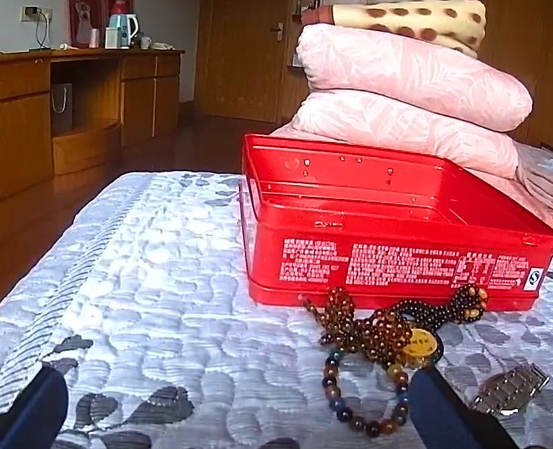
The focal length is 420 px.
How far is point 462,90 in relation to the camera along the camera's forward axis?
970 mm

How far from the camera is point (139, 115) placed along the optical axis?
2.461 meters

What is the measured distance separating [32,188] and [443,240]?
1.837 meters

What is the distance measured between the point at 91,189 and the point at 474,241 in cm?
188.5

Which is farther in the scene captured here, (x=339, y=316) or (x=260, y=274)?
(x=260, y=274)

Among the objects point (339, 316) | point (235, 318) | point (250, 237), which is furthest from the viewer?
point (250, 237)

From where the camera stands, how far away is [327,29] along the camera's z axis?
1.033 m

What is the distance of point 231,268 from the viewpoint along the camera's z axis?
1.017ft

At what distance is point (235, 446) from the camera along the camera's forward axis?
0.161 m

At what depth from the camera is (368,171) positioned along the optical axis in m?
0.480

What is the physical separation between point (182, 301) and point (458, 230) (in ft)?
0.619

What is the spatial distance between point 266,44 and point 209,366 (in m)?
4.084

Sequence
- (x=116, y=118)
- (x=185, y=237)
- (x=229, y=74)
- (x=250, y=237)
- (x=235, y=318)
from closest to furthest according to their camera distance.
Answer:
1. (x=235, y=318)
2. (x=250, y=237)
3. (x=185, y=237)
4. (x=116, y=118)
5. (x=229, y=74)

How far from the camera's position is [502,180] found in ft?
3.347

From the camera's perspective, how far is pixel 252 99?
4.062 m

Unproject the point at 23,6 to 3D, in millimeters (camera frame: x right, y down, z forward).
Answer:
(-1358, -1257, 1767)

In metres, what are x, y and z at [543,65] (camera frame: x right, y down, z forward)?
(2.340, -1.417, 2.898)

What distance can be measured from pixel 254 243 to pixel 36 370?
15.1 cm

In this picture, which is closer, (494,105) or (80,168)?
(494,105)

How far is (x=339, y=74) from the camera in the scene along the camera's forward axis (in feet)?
3.421

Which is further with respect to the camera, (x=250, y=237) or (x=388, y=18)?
(x=388, y=18)

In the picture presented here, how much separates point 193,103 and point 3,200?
2992 mm

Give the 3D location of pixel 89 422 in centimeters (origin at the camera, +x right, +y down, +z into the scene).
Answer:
(-8.3, 8.8, 15.7)
